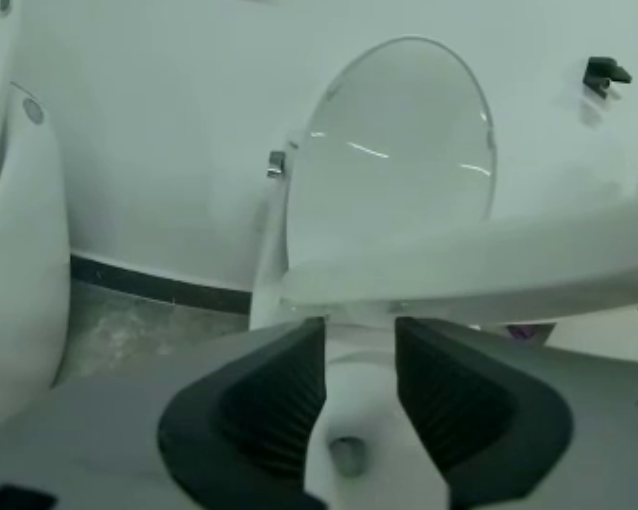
the spot at (397, 207) depth: 44.4 cm
closer: the spot at (513, 177) or the spot at (133, 16): The spot at (133, 16)
spatial distance the spot at (513, 177) to the spot at (359, 385): 77.3 cm
the spot at (397, 207)–the spot at (456, 404) distance: 39.2 cm
foreground pick, the spot at (456, 404) vs the spot at (337, 440): The spot at (456, 404)
lens-to-spot at (359, 385) distance: 50.6 cm
depth of the spot at (173, 35): 50.1 cm
